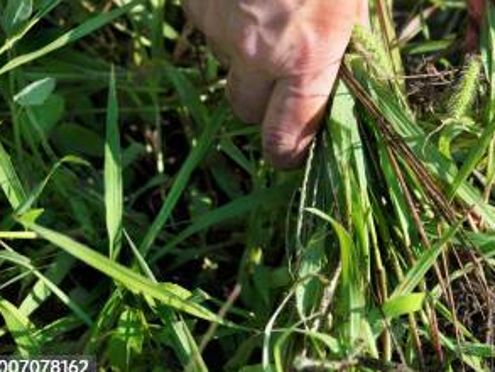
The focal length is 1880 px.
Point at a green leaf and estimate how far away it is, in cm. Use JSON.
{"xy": [122, 273], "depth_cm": 74.9}
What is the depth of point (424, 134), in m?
0.785
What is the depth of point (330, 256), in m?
0.781
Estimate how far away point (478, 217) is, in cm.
79.5
